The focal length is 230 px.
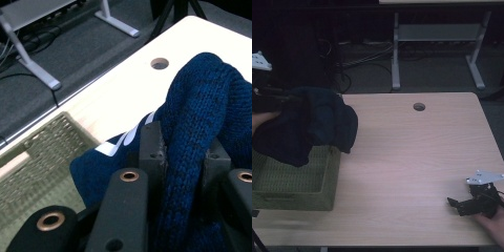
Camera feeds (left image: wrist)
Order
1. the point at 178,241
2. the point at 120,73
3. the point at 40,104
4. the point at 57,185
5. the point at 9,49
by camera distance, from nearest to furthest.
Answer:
the point at 178,241
the point at 57,185
the point at 120,73
the point at 40,104
the point at 9,49

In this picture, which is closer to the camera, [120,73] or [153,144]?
[153,144]

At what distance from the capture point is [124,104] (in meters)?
0.550

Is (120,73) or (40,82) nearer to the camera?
(120,73)

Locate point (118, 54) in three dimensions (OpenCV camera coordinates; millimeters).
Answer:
(-54, -544, 1743)

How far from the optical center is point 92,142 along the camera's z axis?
1.216ft

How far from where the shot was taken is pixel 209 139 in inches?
3.19

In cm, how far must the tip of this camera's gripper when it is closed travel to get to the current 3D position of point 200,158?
3.4

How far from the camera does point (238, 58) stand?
586 mm

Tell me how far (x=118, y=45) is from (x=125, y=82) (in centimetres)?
131.6

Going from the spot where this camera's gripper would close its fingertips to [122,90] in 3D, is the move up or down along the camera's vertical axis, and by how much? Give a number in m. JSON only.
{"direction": "up", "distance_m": 0.095}

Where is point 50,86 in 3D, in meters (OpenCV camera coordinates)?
(-0.493, -0.263, 1.590)

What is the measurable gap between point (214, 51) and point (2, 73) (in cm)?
164.2

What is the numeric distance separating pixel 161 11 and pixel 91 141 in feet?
5.808

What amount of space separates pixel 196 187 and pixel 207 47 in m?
0.635

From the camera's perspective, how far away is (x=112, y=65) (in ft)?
5.484

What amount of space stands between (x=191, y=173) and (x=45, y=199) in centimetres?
41.5

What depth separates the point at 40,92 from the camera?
161.8cm

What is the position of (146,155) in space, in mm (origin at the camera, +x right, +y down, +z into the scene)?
(8, 11, 82)

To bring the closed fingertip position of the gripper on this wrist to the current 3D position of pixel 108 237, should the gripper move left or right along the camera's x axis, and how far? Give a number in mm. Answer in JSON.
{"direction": "left", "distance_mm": 28}

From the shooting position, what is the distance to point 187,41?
654 millimetres

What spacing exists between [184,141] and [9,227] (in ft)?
1.437

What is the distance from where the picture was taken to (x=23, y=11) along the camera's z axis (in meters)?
1.570

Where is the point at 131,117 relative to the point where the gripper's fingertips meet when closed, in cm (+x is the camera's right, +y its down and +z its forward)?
(-0.9, -2.8, 41.3)

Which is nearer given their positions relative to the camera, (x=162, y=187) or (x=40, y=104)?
(x=162, y=187)

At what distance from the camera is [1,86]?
170.6 centimetres

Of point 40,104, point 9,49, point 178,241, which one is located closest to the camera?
point 178,241
